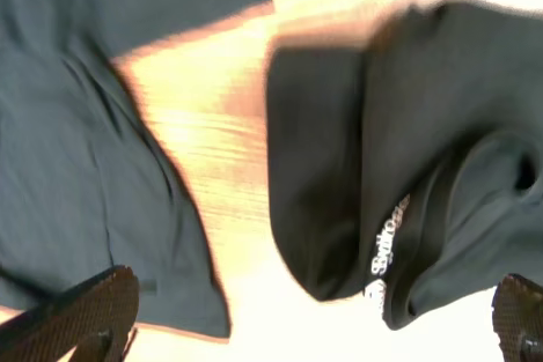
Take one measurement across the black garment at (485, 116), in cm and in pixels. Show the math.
Actual span: about 17.9 cm
Opposite edges: (471, 291), (495, 11)
Apparent span = sqrt((495 - 471)^2 + (291 - 11)^2) = 281 px
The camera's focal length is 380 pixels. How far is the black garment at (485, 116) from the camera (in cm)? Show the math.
Distance from the camera = focal length * actual span / apparent span = 380 * 17.9 / 281 = 24.2 cm
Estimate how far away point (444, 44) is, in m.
0.223
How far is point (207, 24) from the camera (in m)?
0.256
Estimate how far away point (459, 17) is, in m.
0.222
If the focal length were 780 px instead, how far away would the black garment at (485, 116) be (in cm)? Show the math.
Distance from the camera = focal length * actual span / apparent span = 780 * 17.9 / 281 = 49.7 cm
